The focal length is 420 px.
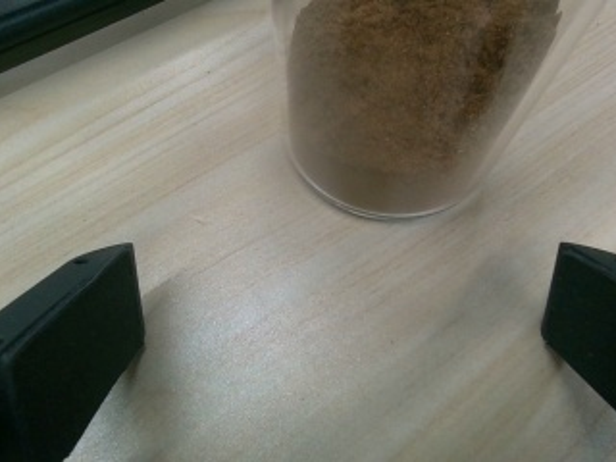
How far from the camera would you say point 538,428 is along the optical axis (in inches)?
3.73

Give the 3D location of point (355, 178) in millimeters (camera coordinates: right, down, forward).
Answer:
(11, -13, 101)

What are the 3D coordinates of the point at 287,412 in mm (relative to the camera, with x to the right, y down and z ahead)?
(-5, 42, 95)

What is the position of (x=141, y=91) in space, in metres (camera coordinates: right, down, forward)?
(-0.056, -0.047, 0.138)

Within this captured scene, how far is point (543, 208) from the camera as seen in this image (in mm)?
120

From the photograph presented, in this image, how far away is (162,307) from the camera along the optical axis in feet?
0.347

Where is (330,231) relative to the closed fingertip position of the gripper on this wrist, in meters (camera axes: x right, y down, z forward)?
(-0.001, -0.007, 0.003)

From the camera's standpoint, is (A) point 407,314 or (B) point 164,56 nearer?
(A) point 407,314

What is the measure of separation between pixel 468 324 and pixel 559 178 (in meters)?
0.056

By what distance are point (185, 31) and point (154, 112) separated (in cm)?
3.9

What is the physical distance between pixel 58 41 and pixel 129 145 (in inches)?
2.08

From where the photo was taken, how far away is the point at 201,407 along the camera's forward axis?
95 millimetres

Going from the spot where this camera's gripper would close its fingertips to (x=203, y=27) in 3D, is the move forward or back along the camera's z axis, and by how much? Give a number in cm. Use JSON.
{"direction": "forward", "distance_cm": 3.8}

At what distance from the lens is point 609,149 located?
0.129 m

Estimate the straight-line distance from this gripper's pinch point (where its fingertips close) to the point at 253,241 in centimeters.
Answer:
2.3

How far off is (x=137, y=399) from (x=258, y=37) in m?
0.124

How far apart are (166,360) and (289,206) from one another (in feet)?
0.170

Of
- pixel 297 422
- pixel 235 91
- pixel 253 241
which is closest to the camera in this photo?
pixel 297 422

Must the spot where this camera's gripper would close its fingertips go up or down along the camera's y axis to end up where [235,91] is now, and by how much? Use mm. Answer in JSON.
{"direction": "up", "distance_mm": 54}

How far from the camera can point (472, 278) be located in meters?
0.110

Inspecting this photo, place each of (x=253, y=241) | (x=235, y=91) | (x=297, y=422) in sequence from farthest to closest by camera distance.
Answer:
(x=235, y=91) > (x=253, y=241) > (x=297, y=422)

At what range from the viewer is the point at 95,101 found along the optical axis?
0.136 metres

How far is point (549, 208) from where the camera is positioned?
12.0 centimetres

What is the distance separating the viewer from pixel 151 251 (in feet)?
0.369

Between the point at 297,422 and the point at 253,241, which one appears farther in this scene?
the point at 253,241

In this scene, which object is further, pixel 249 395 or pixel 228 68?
pixel 228 68
